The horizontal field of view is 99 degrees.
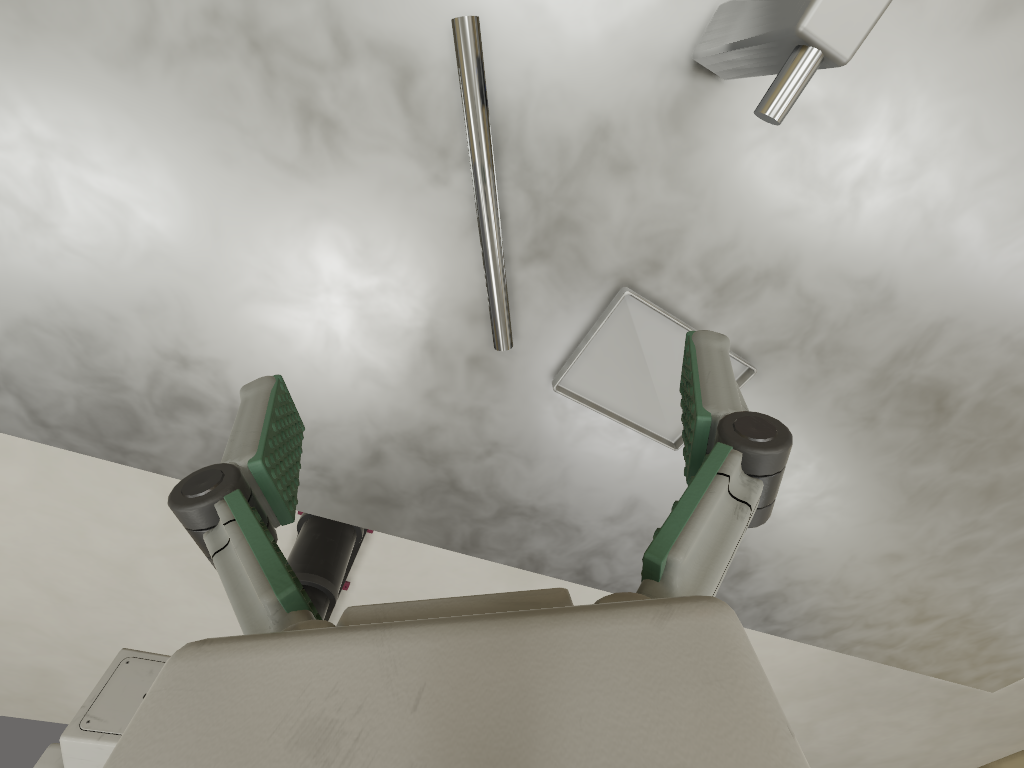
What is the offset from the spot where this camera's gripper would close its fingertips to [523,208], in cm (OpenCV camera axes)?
(2.0, -15.3, 22.9)

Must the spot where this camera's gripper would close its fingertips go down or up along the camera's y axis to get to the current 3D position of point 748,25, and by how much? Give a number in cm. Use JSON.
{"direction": "up", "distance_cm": 21.2}

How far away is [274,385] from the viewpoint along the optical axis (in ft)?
0.481

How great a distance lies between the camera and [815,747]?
11.067 ft

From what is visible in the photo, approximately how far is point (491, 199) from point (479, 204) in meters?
0.011

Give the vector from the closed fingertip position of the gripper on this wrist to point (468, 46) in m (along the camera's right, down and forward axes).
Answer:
(-0.021, -0.237, 0.151)

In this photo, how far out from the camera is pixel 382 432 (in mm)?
514

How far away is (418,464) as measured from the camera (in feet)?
1.780

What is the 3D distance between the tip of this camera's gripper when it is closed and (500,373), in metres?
0.318

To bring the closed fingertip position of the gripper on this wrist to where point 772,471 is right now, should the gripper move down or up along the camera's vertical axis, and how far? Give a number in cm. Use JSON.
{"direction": "down", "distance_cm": 2.1}

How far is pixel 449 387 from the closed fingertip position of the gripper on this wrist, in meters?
0.331

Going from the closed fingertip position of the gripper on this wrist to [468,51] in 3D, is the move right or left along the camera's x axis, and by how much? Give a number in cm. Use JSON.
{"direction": "left", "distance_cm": 2.1}

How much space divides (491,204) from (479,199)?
0.011 meters

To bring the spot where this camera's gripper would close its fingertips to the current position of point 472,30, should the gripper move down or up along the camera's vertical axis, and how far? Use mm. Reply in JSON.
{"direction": "up", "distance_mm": 245}

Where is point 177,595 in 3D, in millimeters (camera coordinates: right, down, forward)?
(-1605, 1015, 2108)

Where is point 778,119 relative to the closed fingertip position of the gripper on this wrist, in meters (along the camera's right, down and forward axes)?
(0.153, -0.141, 0.079)

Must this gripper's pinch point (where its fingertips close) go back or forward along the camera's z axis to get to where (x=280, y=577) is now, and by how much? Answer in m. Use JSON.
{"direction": "back", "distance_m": 0.075}

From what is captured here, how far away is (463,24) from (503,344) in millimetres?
248

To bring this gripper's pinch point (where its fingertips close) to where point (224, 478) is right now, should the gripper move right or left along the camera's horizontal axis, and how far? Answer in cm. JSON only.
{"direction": "left", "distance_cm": 6.1}

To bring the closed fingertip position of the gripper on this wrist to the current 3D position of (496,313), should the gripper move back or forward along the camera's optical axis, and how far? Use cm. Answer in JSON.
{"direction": "forward", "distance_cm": 26.0}
